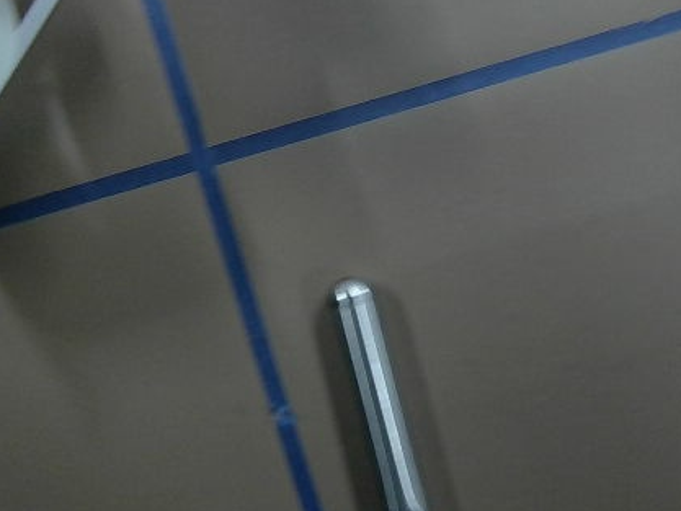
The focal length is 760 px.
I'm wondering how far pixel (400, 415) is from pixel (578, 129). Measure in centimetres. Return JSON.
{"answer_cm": 16.6}
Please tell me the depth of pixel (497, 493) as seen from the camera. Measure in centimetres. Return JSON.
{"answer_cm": 38.9}
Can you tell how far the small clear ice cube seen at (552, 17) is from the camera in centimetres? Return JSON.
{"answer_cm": null}
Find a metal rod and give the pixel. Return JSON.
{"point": [387, 449]}
